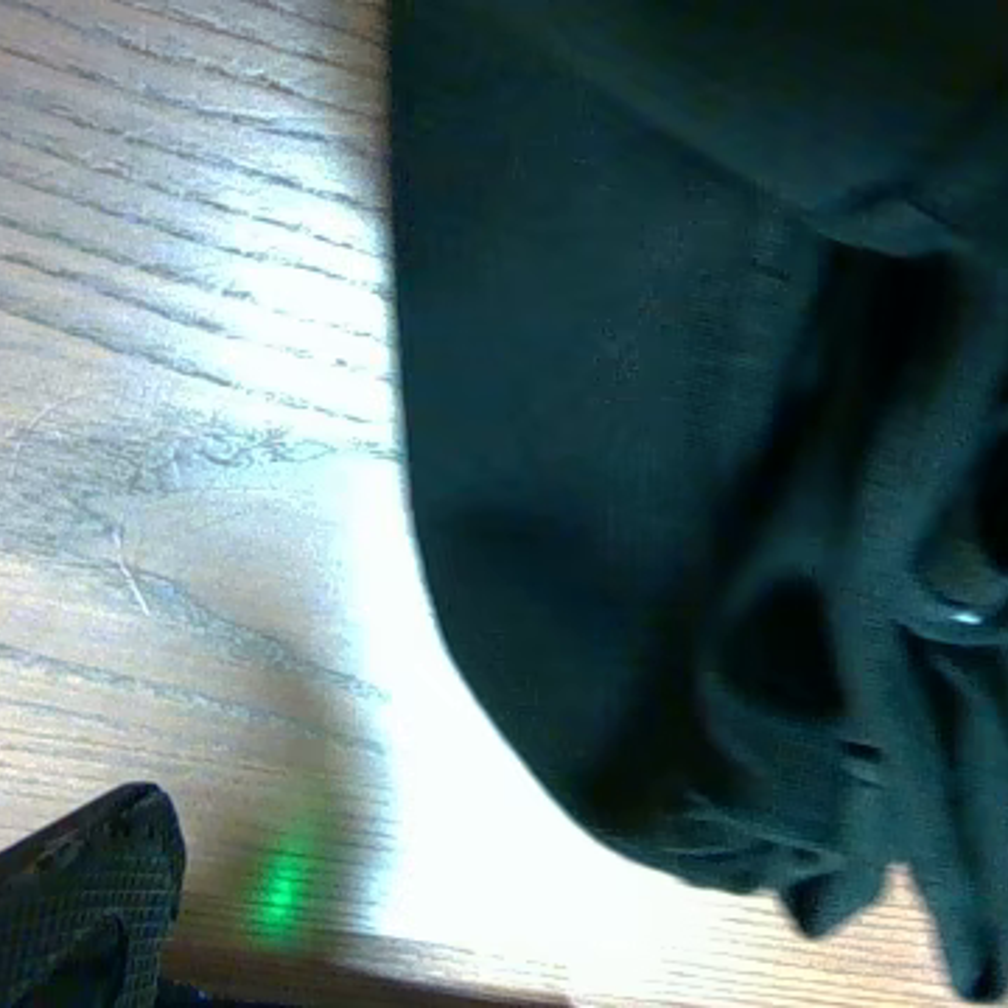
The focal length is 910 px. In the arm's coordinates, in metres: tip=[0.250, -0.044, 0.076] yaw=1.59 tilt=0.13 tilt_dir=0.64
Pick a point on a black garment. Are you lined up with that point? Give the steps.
Black garment: at (945, 354)
Where the gripper would land: (560, 431)
Gap right in the image ≈ 0.067 m
Gap up in the image ≈ 0.018 m
Image right, in the arm's axes = (cos(yaw), sin(yaw)) = (cos(1.59), sin(1.59)) = (-0.019, 1.000)
Image up, in the arm's axes = (-sin(yaw), cos(yaw)) = (-1.000, -0.019)
Move = gap right * image right + gap up * image up = 0.067 * (-0.019, 1.000) + 0.018 * (-1.000, -0.019) = (-0.019, 0.067) m
New position = tip + move = (0.250, -0.044) + (-0.019, 0.067) = (0.231, 0.023) m
Distance to move = sqrt((-0.019)^2 + 0.067^2) = 0.070 m
Lined up (within 0.02 m)? 0.070 >= 0.02, so no
